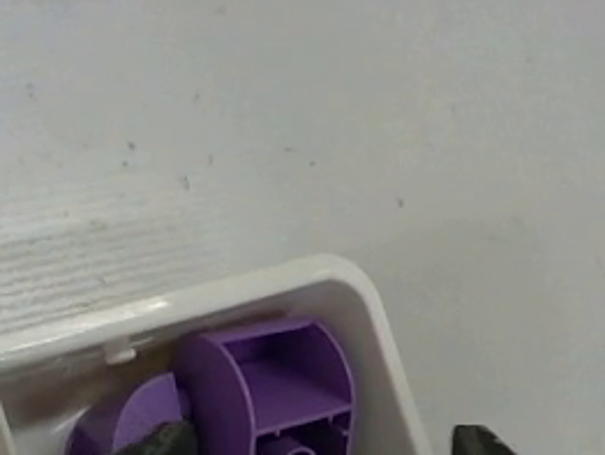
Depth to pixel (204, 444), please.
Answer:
Depth: 21.0 centimetres.
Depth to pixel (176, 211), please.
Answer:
Depth: 27.5 centimetres.
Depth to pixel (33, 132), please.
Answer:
Depth: 25.8 centimetres.
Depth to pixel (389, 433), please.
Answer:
Depth: 22.2 centimetres.
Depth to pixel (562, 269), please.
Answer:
Depth: 36.7 centimetres.
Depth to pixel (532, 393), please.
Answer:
Depth: 33.4 centimetres.
